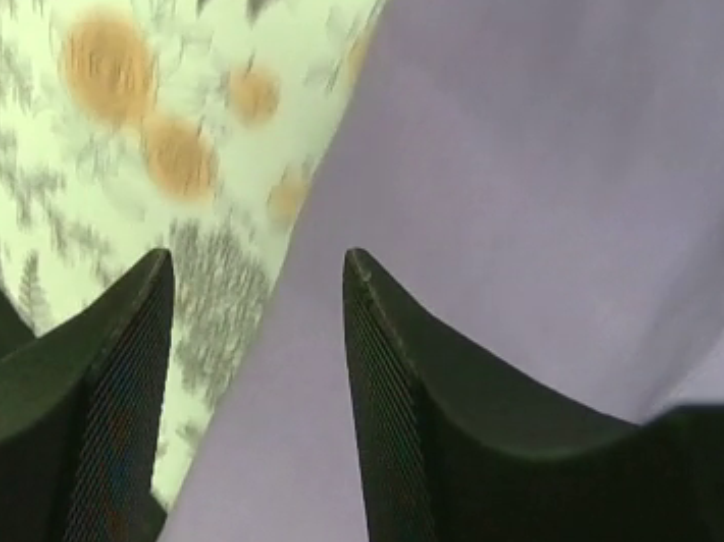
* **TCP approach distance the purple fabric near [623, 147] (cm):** 5.8
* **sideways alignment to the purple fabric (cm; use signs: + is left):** -9.6
